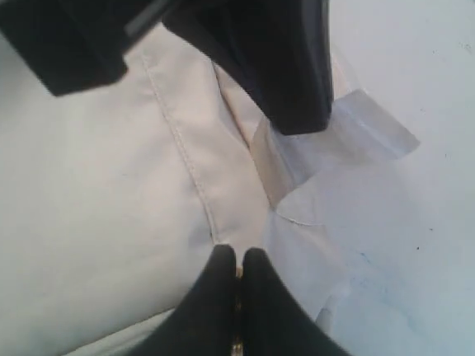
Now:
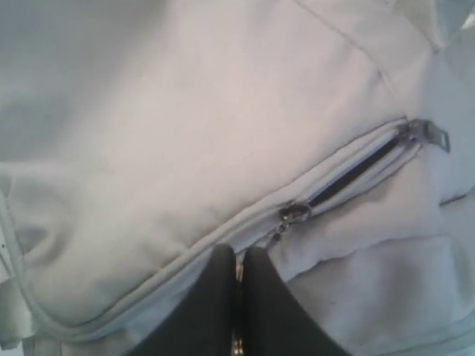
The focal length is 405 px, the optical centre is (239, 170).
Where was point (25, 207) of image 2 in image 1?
out of view
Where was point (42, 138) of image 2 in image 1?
out of view
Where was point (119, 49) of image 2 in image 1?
out of view
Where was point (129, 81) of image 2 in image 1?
out of view
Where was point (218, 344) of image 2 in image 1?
on the gripper
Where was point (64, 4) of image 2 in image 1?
out of view
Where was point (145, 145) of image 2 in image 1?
out of view
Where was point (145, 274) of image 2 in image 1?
out of view
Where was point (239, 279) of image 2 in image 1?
on the gripper
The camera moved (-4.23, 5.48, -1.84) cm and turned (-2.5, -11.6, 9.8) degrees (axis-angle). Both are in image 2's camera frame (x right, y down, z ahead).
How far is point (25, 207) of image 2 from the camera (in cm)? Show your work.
Match in image 1: out of view, so can't triangulate
Estimated depth ≈ 25.4 cm
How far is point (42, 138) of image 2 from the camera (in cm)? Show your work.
Match in image 1: out of view, so can't triangulate
Estimated depth ≈ 27.1 cm
